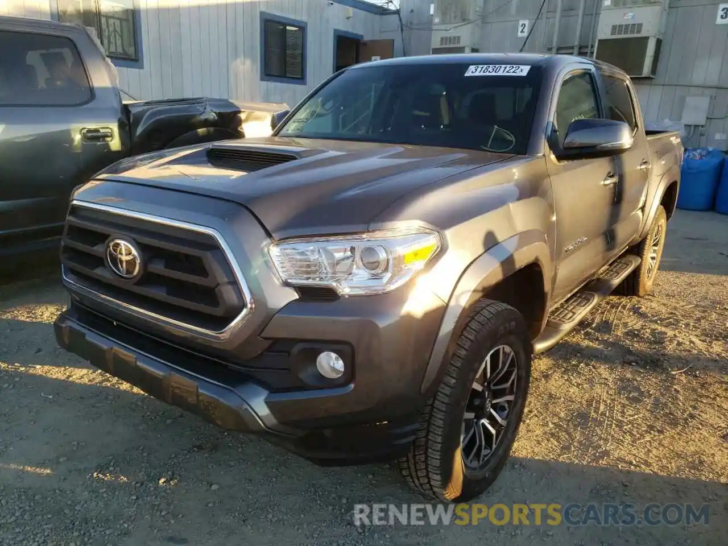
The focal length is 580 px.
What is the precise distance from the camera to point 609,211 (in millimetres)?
3592

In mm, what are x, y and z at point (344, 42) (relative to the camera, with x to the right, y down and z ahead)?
(-479, -5624, 14258)

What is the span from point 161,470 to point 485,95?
243 centimetres

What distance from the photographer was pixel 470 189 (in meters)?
2.26

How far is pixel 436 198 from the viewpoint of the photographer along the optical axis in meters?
2.09

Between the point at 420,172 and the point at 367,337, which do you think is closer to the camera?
the point at 367,337

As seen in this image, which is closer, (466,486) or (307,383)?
(307,383)

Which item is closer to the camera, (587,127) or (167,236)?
(167,236)

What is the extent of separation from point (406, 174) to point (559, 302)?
1.47 m

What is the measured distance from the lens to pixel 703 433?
9.95ft

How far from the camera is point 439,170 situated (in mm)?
2365

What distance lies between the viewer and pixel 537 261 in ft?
8.41

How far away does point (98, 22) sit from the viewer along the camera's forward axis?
8297mm

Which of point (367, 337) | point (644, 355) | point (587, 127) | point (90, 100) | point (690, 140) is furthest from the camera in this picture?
point (690, 140)

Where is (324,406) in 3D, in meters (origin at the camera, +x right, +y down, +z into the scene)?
(-0.13, 0.43, 1.88)

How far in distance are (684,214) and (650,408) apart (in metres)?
8.12

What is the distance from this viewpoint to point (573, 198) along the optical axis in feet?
9.83

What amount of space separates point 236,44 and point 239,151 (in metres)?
8.95

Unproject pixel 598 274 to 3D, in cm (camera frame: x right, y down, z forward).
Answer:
(162, 1, 404)

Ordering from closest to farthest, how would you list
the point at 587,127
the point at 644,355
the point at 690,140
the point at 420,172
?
the point at 420,172 → the point at 587,127 → the point at 644,355 → the point at 690,140

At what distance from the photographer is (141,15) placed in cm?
888

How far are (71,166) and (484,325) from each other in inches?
144

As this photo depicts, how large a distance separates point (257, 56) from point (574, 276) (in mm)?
9364
